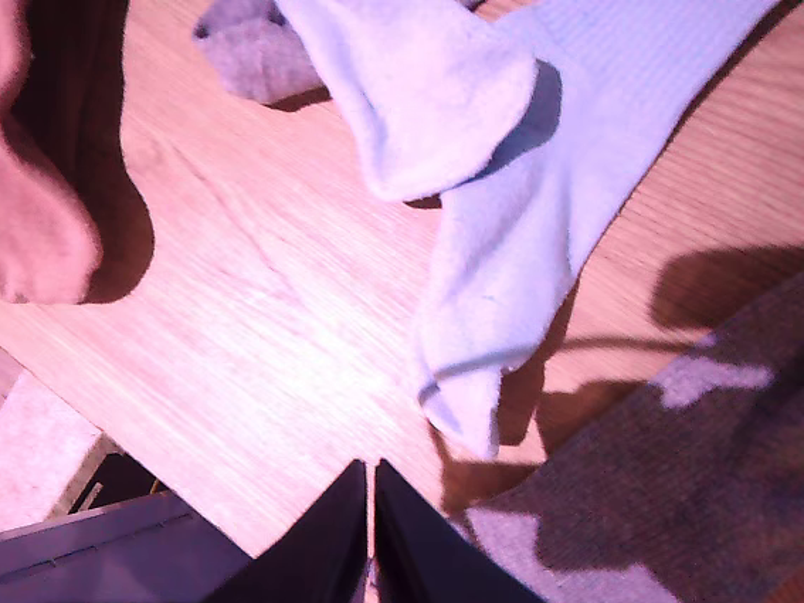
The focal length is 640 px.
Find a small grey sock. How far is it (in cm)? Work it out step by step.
Location: (257, 56)
Edges: (220, 74), (291, 29)
Apparent span = √((291 − 220)² + (74 − 29)²) = 84 px
Real span ≈ 3.3 cm
Distance from the camera = focal length × real span / apparent span = 640 × 3.3 / 84 = 25.1 cm
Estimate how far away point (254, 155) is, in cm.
26.3
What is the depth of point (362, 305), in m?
0.253
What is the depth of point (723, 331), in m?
0.216
